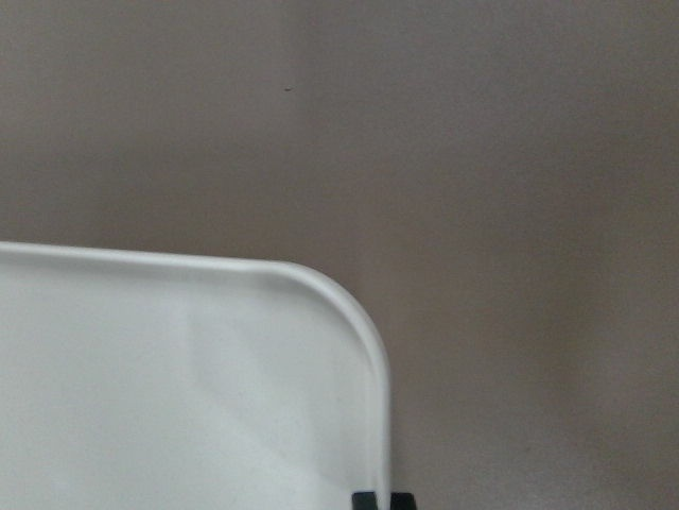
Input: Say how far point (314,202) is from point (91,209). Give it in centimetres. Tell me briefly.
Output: The straight-line distance between point (314,202) and point (91,209) is 14.5 cm.
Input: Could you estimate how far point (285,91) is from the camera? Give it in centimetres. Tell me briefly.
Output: The depth of point (285,91) is 26.8 cm.
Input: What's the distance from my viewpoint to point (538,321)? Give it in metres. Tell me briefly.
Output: From the viewpoint of this photo, point (538,321) is 0.249 m away.
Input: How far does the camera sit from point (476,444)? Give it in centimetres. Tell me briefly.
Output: Point (476,444) lies at roughly 26.0 cm from the camera.
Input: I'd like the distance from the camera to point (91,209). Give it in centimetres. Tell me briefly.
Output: The estimated depth of point (91,209) from the camera is 30.6 cm.
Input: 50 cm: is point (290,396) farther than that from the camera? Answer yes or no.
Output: no
